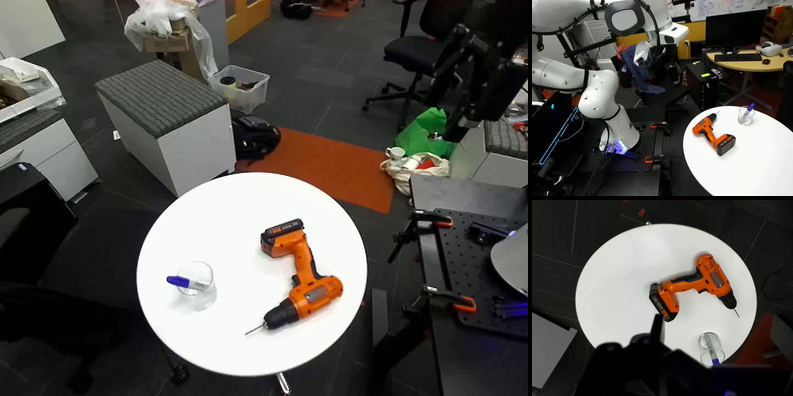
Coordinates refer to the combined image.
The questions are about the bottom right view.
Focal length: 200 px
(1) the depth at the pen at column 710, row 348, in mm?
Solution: 670mm
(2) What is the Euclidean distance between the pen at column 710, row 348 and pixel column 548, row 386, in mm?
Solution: 1772mm
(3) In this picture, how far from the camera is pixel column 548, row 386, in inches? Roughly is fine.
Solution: 73in
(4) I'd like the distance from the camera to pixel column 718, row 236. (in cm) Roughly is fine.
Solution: 126cm
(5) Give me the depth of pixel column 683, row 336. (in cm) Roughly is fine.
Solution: 73cm
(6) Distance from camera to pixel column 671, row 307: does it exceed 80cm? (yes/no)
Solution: no
